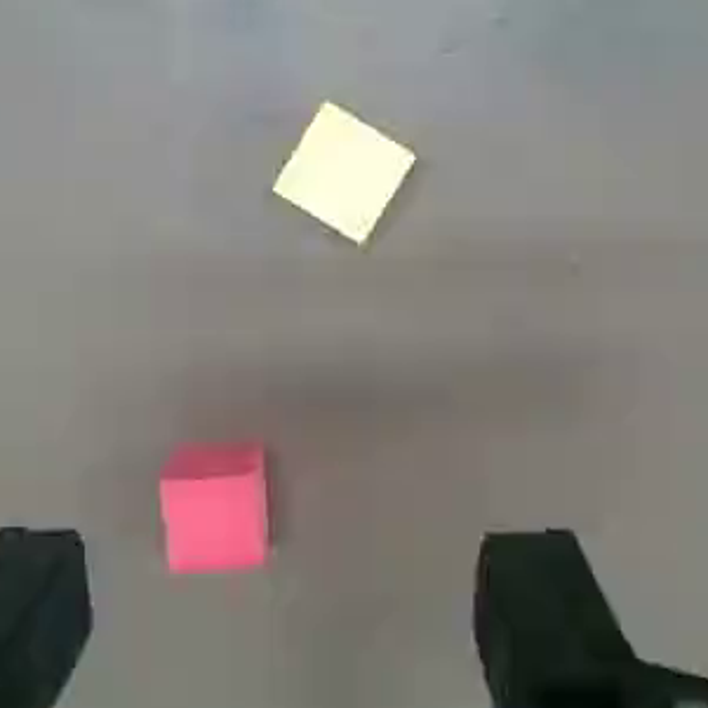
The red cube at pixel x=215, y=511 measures 6.7 cm across.
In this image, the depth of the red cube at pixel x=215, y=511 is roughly 56.2 cm.
